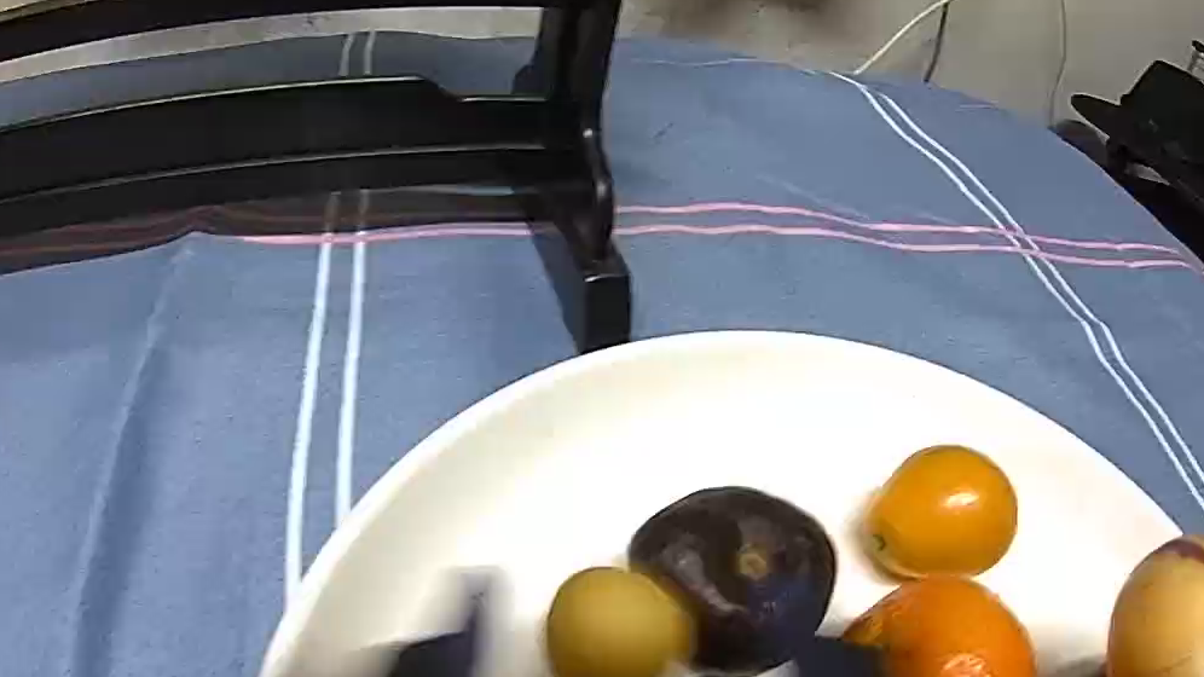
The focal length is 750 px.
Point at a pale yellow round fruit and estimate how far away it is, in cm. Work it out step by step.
Location: (614, 626)
Edges: (551, 670), (669, 591)
Size in pixels = sqrt((669 - 551)**2 + (670 - 591)**2) = 142 px
Real size ~ 2.9 cm
Depth = focal length * real size / size in pixels = 750 * 2.9 / 142 = 15.3 cm
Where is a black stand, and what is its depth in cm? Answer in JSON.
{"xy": [238, 151], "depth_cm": 22.4}
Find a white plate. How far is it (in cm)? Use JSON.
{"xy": [540, 484], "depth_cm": 17.4}
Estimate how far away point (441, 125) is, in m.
0.244
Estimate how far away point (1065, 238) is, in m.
0.344
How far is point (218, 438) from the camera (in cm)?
18.8
